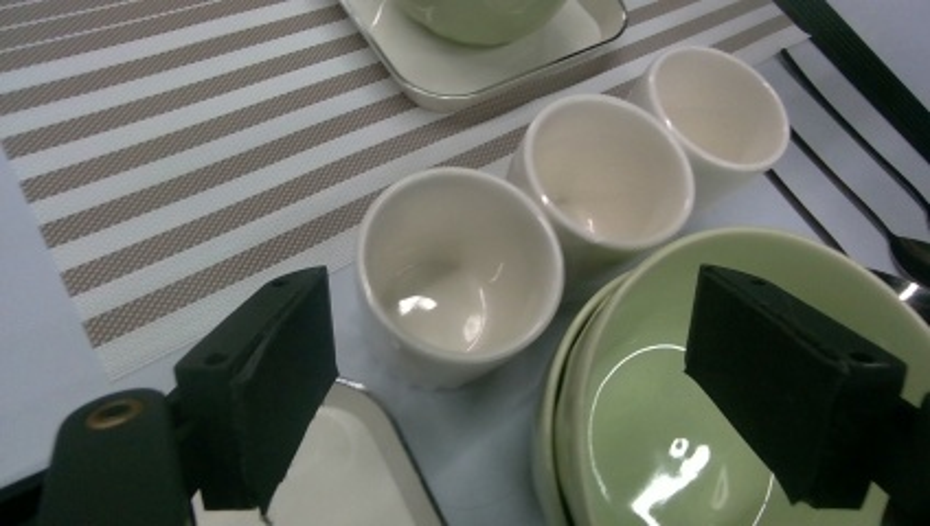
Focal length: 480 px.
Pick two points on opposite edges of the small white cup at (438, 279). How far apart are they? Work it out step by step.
Actual span ~ 6.2 cm
Opposite edges: (362, 300), (557, 247)
Span in pixels = sqrt((557 - 362)**2 + (300 - 247)**2) = 202 px
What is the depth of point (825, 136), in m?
0.297
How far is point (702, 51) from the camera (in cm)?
19.9
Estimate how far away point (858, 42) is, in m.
0.337
